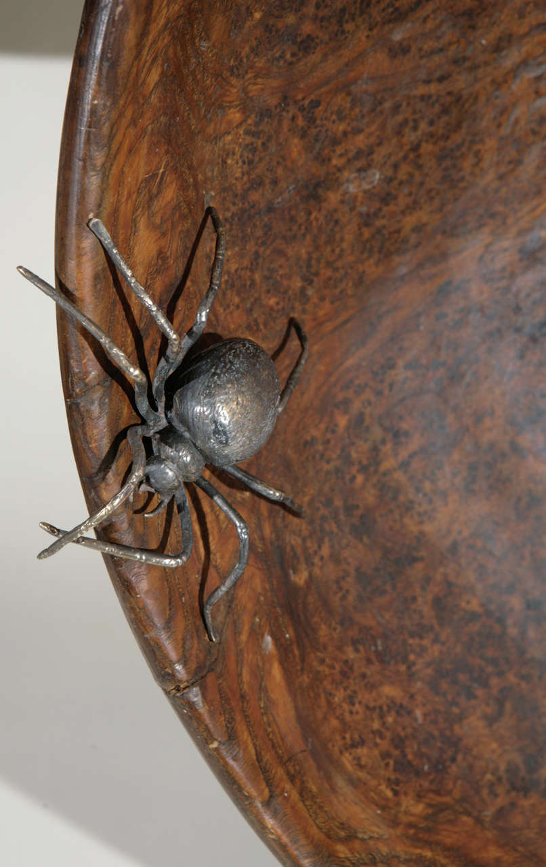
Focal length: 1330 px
1. Tell me how long the metal spider sculpture is, end to end. Report lengths in m. Format: JSON
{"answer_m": 0.090}
